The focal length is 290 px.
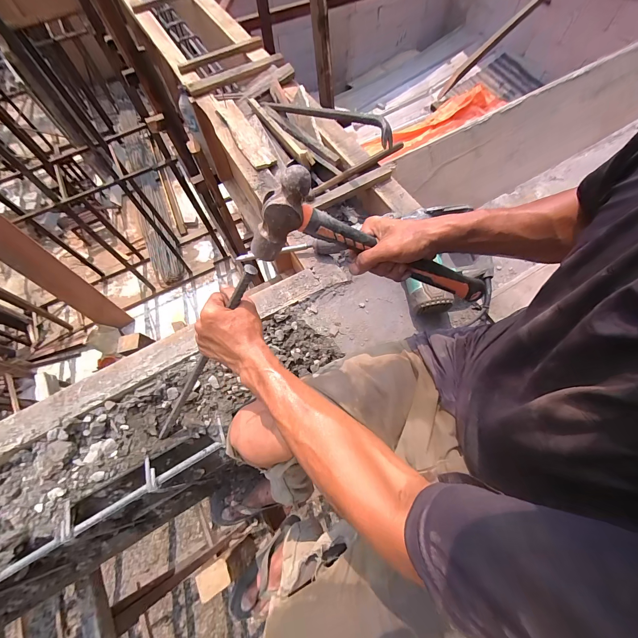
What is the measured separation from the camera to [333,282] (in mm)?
656

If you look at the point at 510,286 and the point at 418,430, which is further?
the point at 510,286

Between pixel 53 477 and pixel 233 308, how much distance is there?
1.620 ft

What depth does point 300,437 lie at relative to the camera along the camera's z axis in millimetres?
307

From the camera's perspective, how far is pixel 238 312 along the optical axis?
1.283 ft

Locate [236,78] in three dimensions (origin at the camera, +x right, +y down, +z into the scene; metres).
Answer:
(-0.279, -0.811, 0.986)

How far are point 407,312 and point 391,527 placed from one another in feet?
1.512

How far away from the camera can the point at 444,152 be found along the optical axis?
926 mm

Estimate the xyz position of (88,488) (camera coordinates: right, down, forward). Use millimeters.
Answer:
(-424, 312, 537)

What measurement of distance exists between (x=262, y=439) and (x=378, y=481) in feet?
0.730

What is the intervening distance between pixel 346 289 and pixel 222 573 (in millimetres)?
636

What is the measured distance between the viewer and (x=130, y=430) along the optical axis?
567mm

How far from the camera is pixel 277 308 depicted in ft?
2.079

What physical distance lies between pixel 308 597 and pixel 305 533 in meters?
0.323

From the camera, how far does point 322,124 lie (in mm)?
860

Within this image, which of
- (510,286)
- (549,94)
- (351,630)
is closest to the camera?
(351,630)

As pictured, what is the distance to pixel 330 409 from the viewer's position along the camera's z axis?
0.323 meters

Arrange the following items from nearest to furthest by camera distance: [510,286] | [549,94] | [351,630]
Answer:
[351,630]
[510,286]
[549,94]

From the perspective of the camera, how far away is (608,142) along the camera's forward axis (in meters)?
0.770

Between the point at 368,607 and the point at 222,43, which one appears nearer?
the point at 368,607

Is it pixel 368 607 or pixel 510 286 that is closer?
pixel 368 607

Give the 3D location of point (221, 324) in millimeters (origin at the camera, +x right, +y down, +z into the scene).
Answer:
(-126, 7, 378)

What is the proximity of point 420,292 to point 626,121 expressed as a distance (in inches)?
49.88
